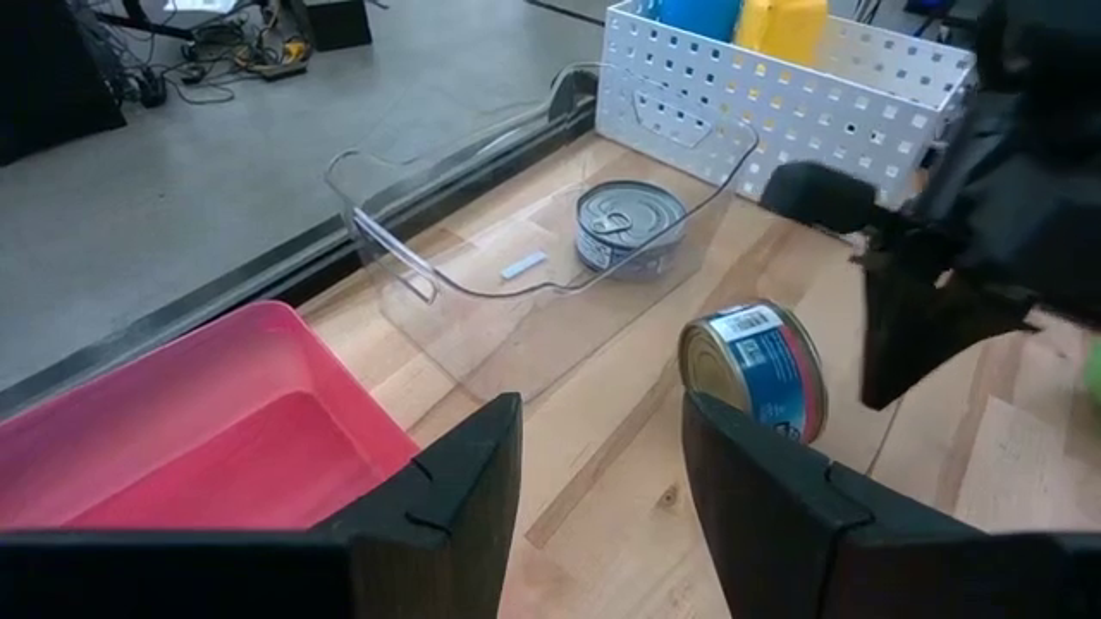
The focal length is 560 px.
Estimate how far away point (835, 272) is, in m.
0.442
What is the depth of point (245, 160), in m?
2.072
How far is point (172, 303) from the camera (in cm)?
155.1
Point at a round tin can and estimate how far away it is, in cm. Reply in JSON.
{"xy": [747, 353], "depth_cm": 27.4}
